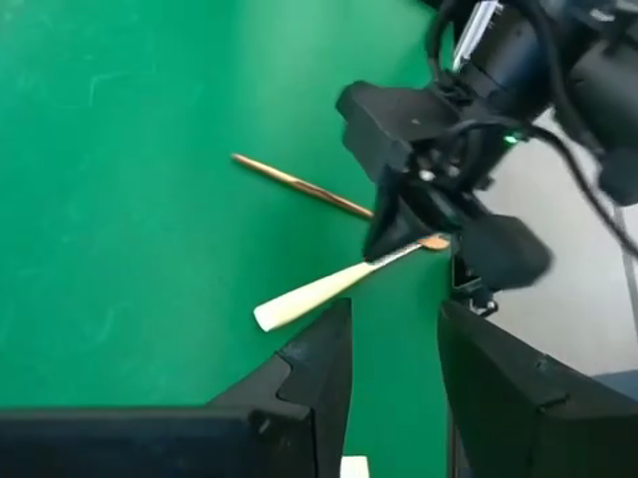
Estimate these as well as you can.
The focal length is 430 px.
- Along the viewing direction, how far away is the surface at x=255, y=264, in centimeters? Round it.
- 32 cm
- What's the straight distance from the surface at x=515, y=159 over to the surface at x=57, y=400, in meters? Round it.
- 1.87 m
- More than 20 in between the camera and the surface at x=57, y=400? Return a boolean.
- False
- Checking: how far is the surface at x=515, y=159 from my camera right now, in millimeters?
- 1775 mm
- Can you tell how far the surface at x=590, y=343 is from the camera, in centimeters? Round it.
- 149 cm
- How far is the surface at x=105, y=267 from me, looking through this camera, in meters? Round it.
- 0.28 m
